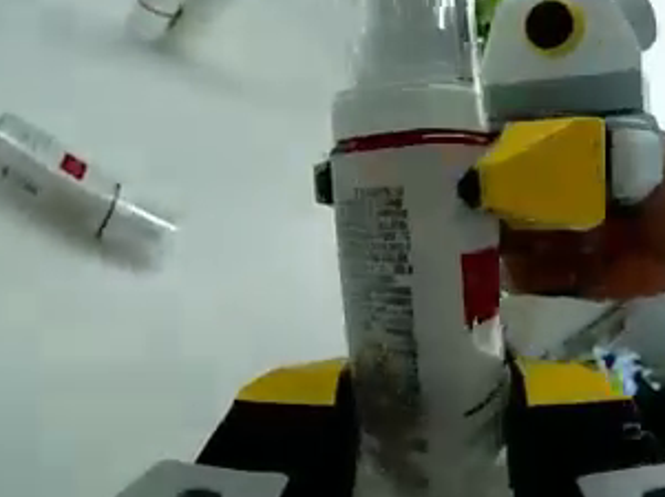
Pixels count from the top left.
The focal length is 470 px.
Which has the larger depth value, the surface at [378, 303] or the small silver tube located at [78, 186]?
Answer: It would be the small silver tube located at [78, 186].
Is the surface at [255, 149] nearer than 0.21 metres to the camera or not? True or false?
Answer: false
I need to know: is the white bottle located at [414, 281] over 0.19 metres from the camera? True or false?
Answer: false
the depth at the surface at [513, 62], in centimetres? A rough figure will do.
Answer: It's 17 centimetres away.
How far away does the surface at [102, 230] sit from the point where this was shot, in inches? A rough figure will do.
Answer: I'd estimate 9 inches.
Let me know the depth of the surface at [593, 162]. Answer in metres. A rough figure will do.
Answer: I'd estimate 0.09 metres.
